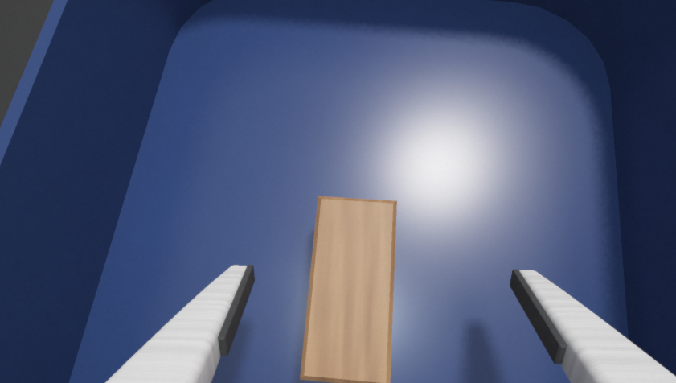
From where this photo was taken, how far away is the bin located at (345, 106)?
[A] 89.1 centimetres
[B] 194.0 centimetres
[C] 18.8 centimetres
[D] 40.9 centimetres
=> [C]
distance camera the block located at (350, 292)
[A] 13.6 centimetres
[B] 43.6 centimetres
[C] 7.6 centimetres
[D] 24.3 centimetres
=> [A]
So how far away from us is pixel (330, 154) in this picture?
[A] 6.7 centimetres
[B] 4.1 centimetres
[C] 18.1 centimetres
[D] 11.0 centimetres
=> [C]
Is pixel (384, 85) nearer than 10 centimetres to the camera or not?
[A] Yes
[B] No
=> [B]
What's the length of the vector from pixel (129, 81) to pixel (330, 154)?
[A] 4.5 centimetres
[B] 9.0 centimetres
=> [B]
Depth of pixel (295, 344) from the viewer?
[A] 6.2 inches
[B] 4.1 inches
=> [A]
